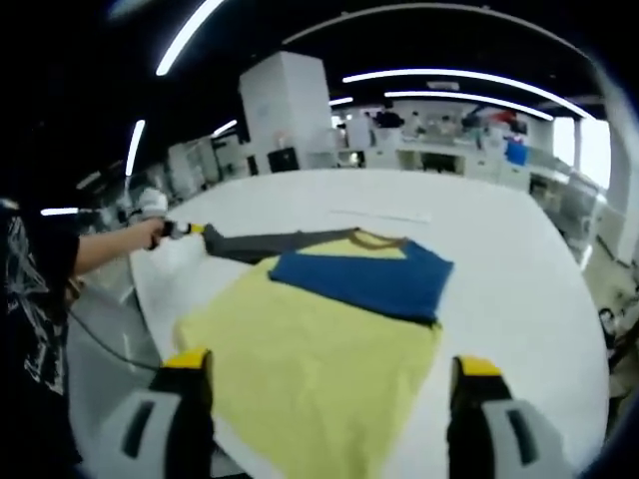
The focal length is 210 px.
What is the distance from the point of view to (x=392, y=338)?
0.239 m

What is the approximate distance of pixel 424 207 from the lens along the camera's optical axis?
0.565m

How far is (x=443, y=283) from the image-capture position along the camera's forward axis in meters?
0.291

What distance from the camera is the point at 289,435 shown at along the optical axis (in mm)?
154

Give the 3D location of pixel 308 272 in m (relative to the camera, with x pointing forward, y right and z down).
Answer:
(0.376, -0.035, 0.025)

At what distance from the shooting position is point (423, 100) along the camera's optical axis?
14.536 feet

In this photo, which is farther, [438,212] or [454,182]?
[454,182]

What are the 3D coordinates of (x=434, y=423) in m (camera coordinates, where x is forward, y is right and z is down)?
(0.140, 0.106, 0.163)

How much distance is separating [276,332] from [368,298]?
142 mm

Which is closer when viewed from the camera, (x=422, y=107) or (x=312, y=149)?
(x=312, y=149)

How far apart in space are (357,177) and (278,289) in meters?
0.796

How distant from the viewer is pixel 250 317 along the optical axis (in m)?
0.305

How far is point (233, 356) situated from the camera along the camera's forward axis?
245mm

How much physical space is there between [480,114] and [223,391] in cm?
721.0

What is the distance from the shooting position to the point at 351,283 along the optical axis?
1.100ft

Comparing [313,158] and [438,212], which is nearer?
[438,212]

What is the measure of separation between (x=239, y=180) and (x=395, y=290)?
1.791 m
